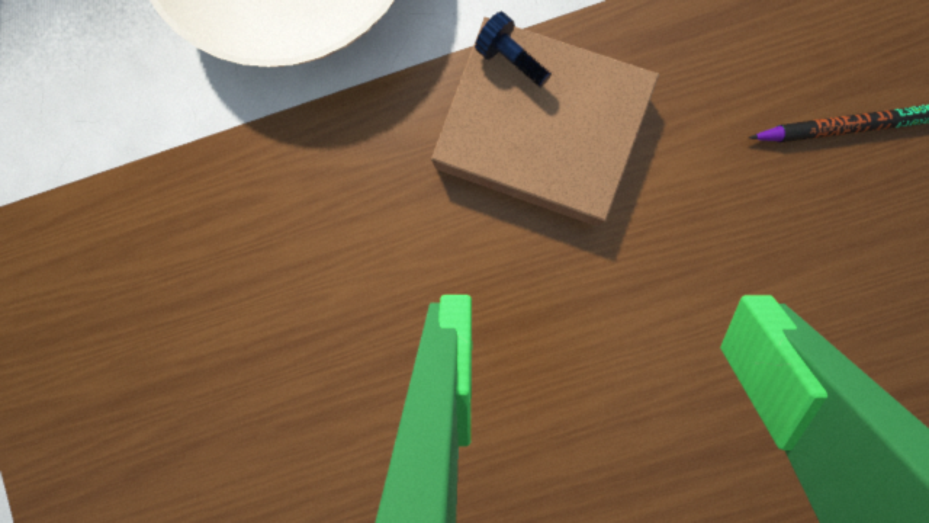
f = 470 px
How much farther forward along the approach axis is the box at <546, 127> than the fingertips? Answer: 129 mm
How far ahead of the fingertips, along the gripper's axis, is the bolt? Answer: 138 mm
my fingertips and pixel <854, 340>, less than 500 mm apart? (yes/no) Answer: yes
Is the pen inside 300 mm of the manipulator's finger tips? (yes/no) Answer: yes
